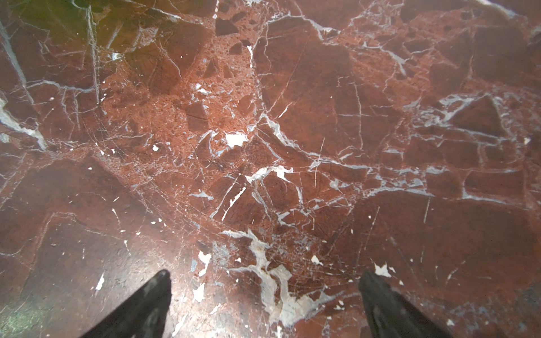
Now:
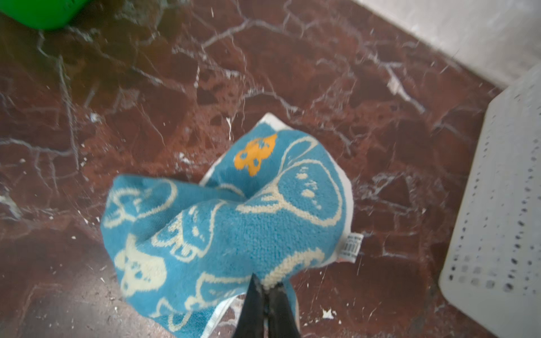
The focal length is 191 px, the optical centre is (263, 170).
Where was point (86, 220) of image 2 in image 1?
[102, 152]
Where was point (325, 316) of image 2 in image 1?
[378, 272]
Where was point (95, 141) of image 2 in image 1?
[115, 78]
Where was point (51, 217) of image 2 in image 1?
[71, 149]
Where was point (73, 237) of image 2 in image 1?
[90, 168]
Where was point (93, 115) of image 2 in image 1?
[114, 54]
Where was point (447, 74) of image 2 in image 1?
out of view
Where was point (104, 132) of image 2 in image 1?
[123, 68]
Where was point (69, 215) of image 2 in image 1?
[87, 148]
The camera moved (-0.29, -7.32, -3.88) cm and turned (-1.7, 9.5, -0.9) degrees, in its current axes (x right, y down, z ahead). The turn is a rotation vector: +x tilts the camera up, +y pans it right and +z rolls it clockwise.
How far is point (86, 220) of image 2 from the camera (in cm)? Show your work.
Same point in image 1: (102, 152)
Lens distortion: small
Without the rotation = (102, 152) rotated by (1.7, -9.5, 0.9) degrees = (38, 139)
Shift in y = 139 - 220 = -81 px
Pixels from centre = 139 - 170 = -31 px
Depth = (focal length · move down - pixels from centre · move ahead) / shift = (191 · (-7.32) - (-31) · (-3.88)) / (-81) = (-1398.12 - 120.28) / (-81) = -1518.4 / (-81) = 18.7 cm
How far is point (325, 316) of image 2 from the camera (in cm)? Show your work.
Same point in image 1: (378, 272)
Lens distortion: small, but non-square pixels can throw off triangulation
Depth by eye ≈ 19.9 cm
